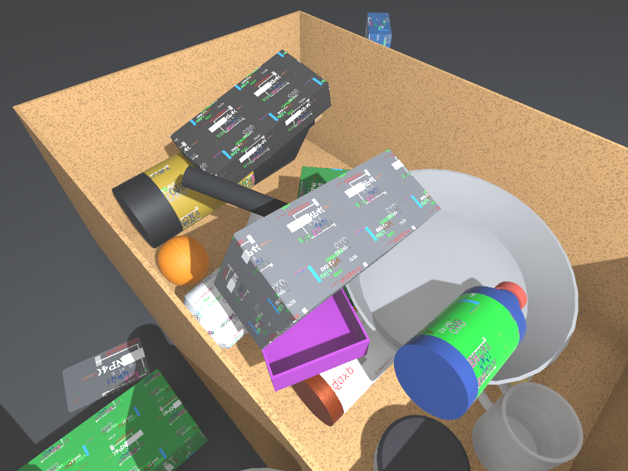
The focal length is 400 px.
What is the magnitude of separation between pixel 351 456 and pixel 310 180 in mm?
325

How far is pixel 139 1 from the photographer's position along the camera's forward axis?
1.21m

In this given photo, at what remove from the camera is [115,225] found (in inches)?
11.83

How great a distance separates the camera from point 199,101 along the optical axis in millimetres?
556

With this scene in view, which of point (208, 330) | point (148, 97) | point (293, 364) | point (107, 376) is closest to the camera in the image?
point (293, 364)

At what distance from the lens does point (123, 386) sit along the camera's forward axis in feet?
1.44

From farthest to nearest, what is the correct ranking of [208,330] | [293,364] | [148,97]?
[148,97] > [208,330] > [293,364]

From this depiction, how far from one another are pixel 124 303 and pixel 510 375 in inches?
17.63

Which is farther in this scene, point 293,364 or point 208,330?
point 208,330

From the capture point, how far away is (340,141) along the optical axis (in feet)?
2.22

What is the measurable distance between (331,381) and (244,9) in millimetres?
1167

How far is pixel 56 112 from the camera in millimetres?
437

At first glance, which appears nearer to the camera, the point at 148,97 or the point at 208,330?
the point at 208,330

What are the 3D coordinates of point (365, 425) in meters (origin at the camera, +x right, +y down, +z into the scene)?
(0.054, 0.198, 0.412)

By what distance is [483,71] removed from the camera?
3.083ft

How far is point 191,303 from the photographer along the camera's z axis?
0.40m

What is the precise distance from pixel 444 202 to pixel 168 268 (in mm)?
344

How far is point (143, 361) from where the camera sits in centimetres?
45.7

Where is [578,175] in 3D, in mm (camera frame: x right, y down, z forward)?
(279, -63, 416)

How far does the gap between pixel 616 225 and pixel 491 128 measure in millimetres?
166

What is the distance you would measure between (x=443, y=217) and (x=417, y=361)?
23.0 cm

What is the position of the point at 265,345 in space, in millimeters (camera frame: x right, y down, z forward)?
(-37, 84, 303)
